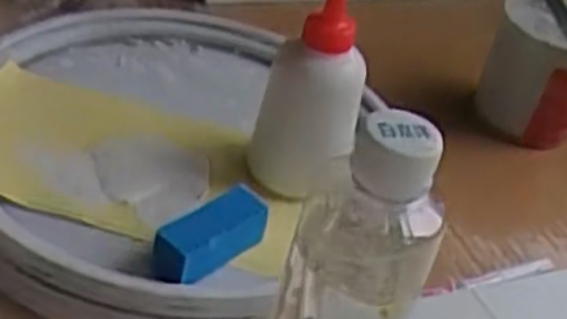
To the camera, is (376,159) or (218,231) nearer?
(376,159)

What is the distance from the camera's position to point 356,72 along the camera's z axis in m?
0.558

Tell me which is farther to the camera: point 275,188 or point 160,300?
point 275,188

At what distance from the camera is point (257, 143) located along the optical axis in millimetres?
594

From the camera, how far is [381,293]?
15.28 inches

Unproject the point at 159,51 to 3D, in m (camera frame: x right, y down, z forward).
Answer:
(-0.090, -0.079, 0.702)

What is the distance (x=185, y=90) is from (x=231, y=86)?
0.108 feet

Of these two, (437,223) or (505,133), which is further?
(505,133)

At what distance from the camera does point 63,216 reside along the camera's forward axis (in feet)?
1.797

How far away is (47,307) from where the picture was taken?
1.656 ft

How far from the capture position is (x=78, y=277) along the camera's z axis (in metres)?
0.490

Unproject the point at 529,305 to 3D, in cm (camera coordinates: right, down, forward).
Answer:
(12.2, 7.2, 48.2)

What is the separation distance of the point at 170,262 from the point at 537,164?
33.0 cm

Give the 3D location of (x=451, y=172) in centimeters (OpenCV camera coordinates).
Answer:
(12.0, 0.9, 68.8)

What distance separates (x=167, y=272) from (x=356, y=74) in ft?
0.524

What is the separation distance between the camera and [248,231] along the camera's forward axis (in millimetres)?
522

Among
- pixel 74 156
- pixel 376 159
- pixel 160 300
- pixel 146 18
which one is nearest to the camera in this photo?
pixel 376 159

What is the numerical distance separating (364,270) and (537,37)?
367 millimetres

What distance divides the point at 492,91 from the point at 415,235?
14.12 inches

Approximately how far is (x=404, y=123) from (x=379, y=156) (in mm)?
18

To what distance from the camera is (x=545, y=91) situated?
70.7 centimetres

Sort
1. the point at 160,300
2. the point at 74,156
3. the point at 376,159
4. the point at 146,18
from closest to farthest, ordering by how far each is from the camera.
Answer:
the point at 376,159
the point at 160,300
the point at 74,156
the point at 146,18

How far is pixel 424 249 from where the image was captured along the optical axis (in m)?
0.371
